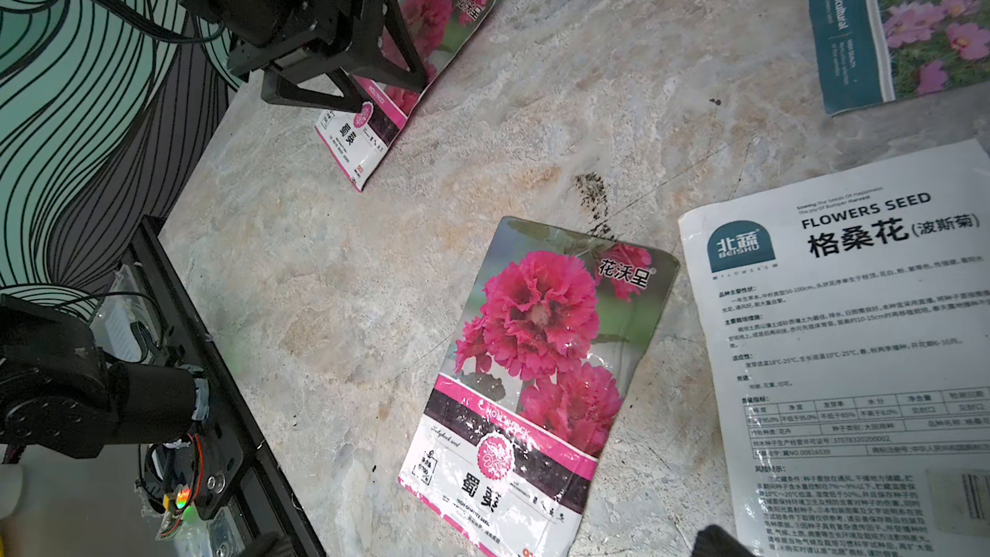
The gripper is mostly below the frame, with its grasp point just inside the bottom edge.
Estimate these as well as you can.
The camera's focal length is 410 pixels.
the seed packet @ (565, 303) L-R distance from jaws ... Right 46 mm.
the seed packet @ (565, 303) camera distance ... 231 mm.
